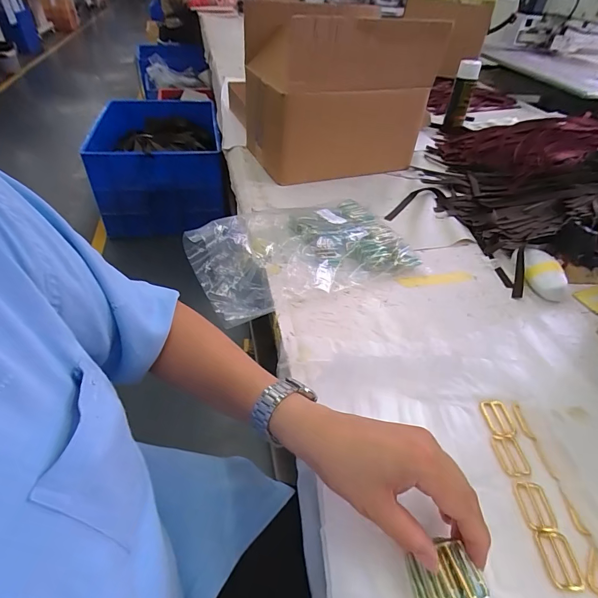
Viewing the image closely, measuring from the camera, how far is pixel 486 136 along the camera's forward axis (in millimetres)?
1053

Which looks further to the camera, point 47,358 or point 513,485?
point 513,485

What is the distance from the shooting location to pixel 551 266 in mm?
620

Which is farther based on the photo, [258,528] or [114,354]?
[258,528]

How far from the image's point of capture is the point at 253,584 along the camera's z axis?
1.647 ft

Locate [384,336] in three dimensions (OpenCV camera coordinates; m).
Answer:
(0.122, 0.054, 0.535)

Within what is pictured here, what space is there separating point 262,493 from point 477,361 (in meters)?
0.328

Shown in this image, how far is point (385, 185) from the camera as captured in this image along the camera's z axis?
89.4 centimetres

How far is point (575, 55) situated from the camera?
1.794 m

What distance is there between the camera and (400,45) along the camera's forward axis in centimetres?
78.0

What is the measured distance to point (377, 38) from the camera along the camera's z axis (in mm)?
769

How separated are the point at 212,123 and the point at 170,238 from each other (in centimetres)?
74.9

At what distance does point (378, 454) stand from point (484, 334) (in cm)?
31.5

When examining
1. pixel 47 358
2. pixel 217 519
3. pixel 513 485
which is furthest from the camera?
pixel 217 519

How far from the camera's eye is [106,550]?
0.230 meters

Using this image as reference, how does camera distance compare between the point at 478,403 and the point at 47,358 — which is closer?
the point at 47,358

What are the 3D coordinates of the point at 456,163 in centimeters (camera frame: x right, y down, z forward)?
(42.9, -36.9, 101.6)

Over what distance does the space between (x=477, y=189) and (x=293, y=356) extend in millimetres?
673

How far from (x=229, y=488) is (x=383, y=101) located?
815 millimetres

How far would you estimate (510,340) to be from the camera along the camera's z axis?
50.8cm

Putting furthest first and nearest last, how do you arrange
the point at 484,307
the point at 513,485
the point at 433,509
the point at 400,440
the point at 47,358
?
the point at 484,307 > the point at 513,485 > the point at 433,509 > the point at 400,440 > the point at 47,358

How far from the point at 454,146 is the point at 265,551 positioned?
1090 mm

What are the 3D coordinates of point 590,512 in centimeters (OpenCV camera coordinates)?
(28.8, 21.1, 36.9)
